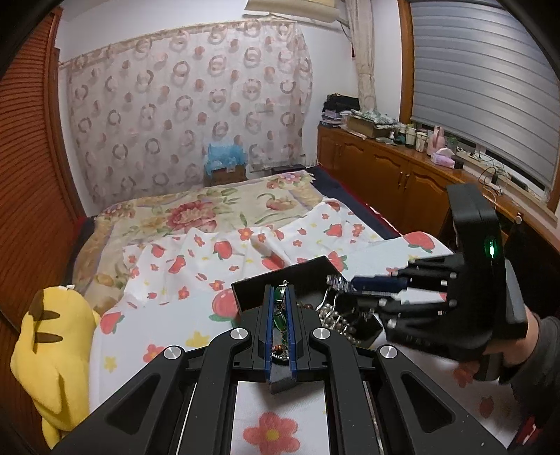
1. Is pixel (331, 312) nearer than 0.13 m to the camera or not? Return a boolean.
false
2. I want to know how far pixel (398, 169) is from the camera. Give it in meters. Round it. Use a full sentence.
From where the picture was taken, pixel (398, 169) is about 1.3 m away.
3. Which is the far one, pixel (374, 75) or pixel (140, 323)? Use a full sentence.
Looking at pixel (374, 75) and pixel (140, 323), the one further back is pixel (374, 75).
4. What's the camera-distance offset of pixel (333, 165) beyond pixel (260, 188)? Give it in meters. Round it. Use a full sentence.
Along the viewing axis, pixel (333, 165) lies beyond pixel (260, 188) by 0.8 m.
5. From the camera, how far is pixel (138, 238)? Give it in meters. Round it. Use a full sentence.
Pixel (138, 238) lies at roughly 0.8 m from the camera.
